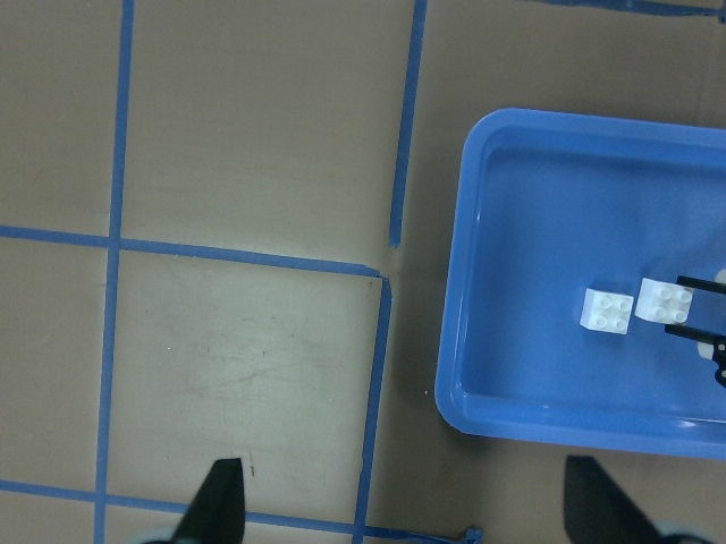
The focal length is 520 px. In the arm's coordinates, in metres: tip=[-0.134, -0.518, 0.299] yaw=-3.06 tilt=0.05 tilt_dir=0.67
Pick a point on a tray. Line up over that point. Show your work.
Tray: pixel (459, 341)
Spot straight below the gripper: (393, 294)
Offset right in the picture: about 0.058 m
Offset up in the picture: about -0.041 m
Picture right, in the arm's axes = (cos(yaw), sin(yaw)) = (cos(-3.06), sin(-3.06)) = (-0.997, -0.082)
Picture up, in the arm's axes = (-sin(yaw), cos(yaw)) = (0.082, -0.997)
Move = offset right * picture right + offset up * picture up = 0.058 * (-0.997, -0.082) + (-0.041) * (0.082, -0.997) = (-0.061, 0.036) m
New position = tip + move = (-0.134, -0.518) + (-0.061, 0.036) = (-0.195, -0.482) m
Distance to move = sqrt((-0.061)^2 + 0.036^2) = 0.071 m
Lined up to begin with (within 0.02 m)? 0.071 >= 0.02, so no
